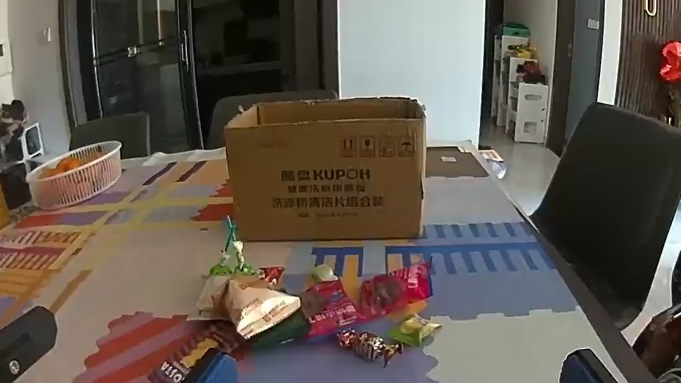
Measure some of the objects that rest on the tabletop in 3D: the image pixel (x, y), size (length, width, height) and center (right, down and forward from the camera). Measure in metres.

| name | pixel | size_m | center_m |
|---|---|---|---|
| wrapped candy | [369, 346] | [0.055, 0.019, 0.019] | [0.019, 0.125, 0.301] |

